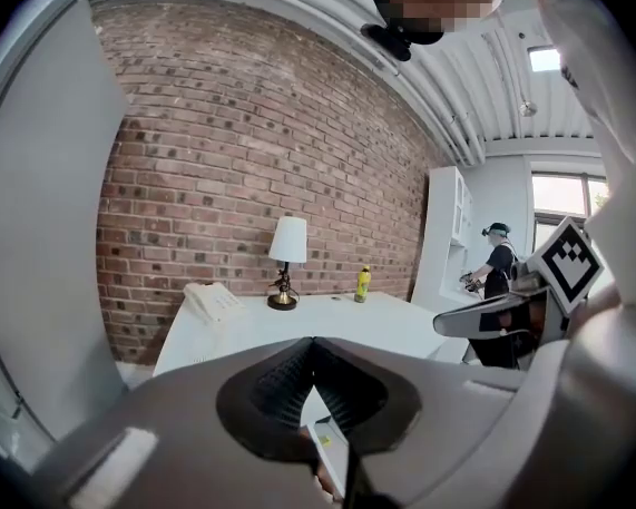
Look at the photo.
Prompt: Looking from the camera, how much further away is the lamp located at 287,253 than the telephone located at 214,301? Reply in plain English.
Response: The gap is 5.4 inches.

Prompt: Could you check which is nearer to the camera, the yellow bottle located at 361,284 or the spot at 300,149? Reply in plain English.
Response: It looks like the spot at 300,149 is nearer.

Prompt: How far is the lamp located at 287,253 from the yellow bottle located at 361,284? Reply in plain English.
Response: Best guess: 18.7 inches.

